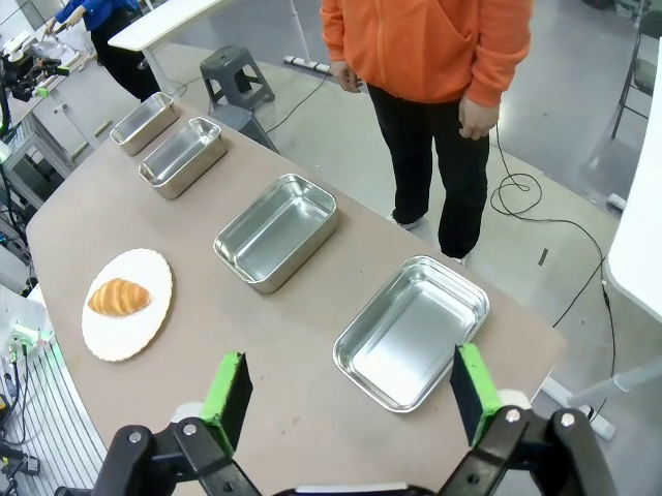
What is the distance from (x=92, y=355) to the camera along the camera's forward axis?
573 millimetres

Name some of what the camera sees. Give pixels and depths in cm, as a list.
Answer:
- croissant (119, 298): 57.5 cm
- person (429, 42): 61.1 cm
- plate (129, 335): 56.7 cm

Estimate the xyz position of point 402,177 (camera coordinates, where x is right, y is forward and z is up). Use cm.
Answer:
(26.0, 132.9, 28.8)

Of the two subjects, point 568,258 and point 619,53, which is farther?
point 619,53

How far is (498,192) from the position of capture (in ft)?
5.22

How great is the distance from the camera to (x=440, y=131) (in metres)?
0.91

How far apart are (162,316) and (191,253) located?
129 millimetres

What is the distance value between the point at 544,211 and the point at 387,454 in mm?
1461

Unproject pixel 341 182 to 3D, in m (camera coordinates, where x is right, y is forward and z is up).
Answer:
(0.051, 1.855, 0.370)

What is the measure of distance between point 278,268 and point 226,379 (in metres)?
0.40

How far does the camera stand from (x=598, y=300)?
4.063 feet

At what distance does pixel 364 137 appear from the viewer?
6.539 ft

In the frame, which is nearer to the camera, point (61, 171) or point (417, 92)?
point (417, 92)

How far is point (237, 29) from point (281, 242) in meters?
3.59

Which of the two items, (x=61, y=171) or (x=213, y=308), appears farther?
(x=61, y=171)

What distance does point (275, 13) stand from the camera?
3.21m

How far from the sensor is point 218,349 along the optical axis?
0.53 m

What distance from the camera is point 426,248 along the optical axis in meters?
0.54
